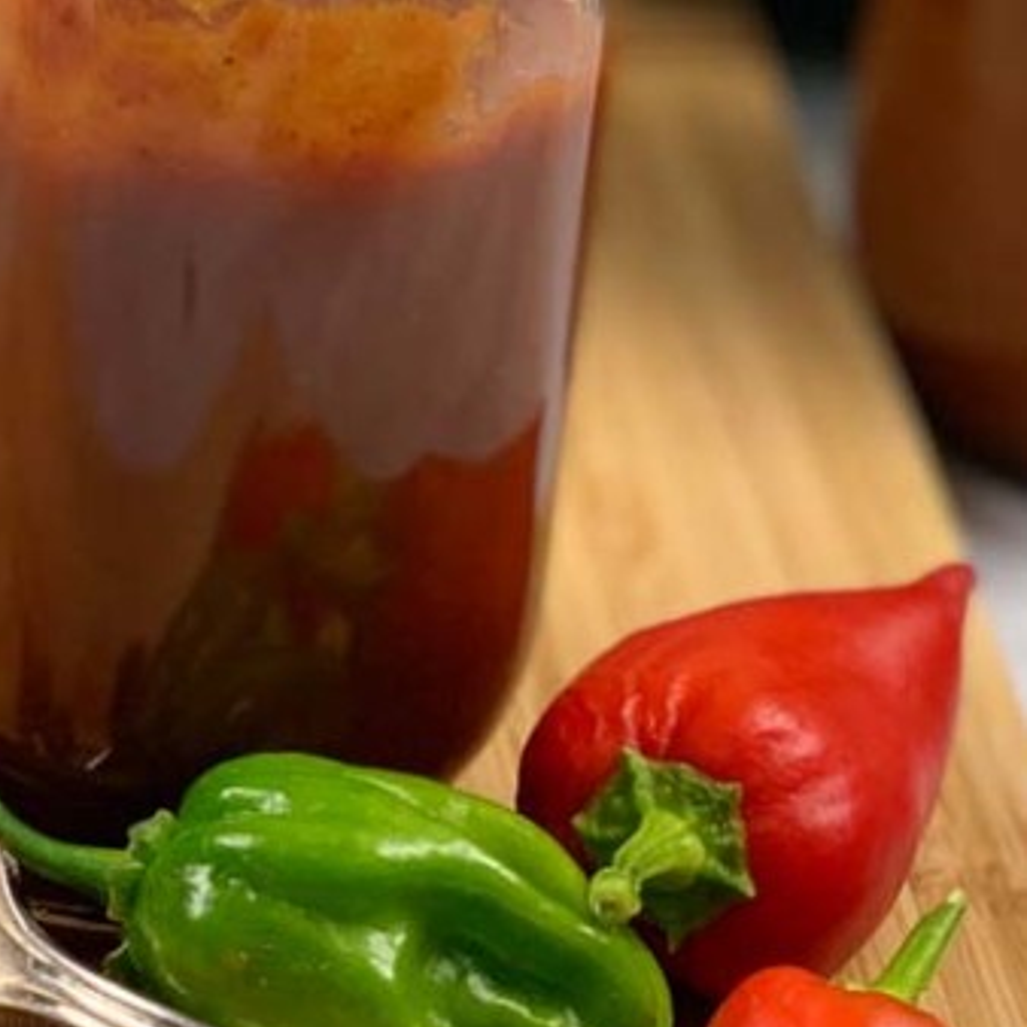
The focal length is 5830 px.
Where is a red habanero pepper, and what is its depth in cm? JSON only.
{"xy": [758, 770], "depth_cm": 43.8}
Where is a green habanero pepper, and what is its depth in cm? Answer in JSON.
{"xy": [390, 946], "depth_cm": 42.1}
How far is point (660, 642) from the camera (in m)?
0.450
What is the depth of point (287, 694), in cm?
45.1
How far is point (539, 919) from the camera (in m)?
0.423
